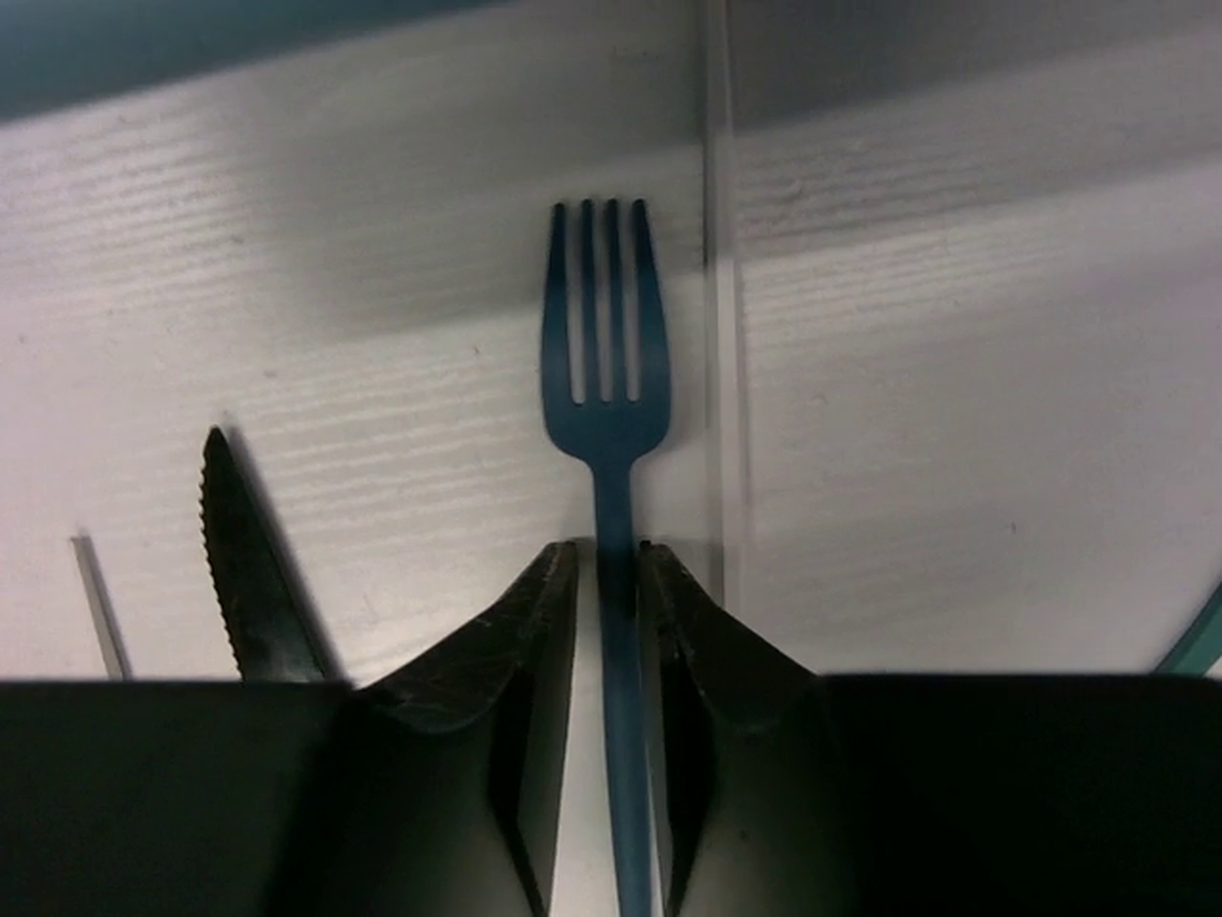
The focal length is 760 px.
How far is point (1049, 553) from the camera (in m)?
0.148
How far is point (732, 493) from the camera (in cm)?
14.7
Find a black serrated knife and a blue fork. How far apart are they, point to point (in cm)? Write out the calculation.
Black serrated knife: at (249, 593), depth ≈ 15.2 cm
Blue fork: at (608, 425), depth ≈ 14.2 cm
Gap across the image ≈ 8.0 cm
Depth gap = 15.2 - 14.2 = 1.0 cm
Distance = sqrt(gap across the image^2 + depth gap^2) = sqrt(8.0^2 + 1.0^2) = 8.1 cm
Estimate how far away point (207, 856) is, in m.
0.030
